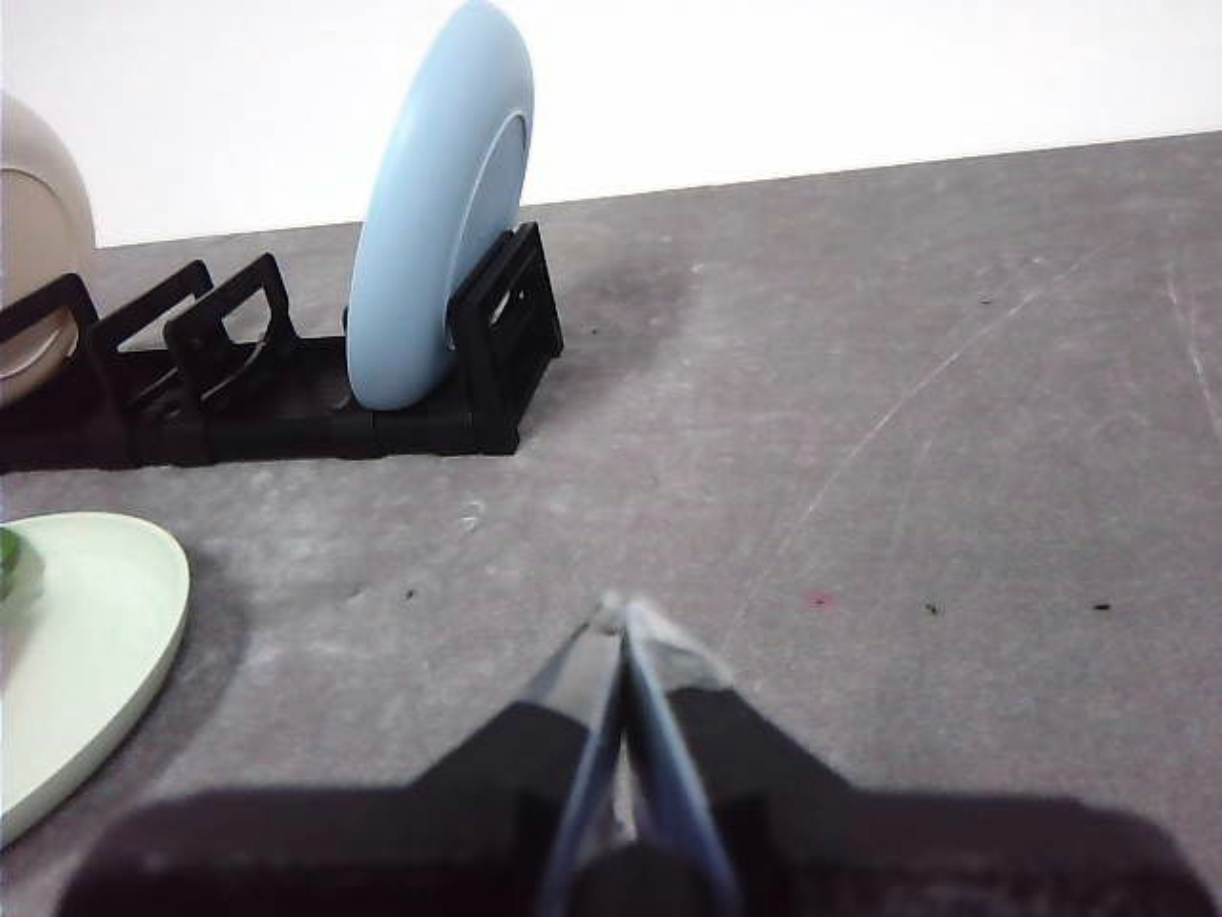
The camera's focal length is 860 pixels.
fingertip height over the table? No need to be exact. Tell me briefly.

The tips are 0.12m up.

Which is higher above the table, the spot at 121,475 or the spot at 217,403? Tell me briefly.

The spot at 217,403 is higher.

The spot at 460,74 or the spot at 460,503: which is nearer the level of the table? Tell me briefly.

The spot at 460,503 is lower.

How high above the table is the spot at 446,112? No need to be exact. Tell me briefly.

It's 0.16m up.

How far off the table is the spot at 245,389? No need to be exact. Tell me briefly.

Its height is 0.02m.

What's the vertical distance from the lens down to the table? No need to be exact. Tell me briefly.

The camera is at 0.22m.

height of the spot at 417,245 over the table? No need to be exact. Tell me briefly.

Its height is 0.11m.

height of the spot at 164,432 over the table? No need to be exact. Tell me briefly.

It's 0.02m up.

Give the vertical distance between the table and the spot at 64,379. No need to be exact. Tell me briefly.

It's 0.02m up.

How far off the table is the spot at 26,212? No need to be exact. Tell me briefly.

Its height is 0.12m.

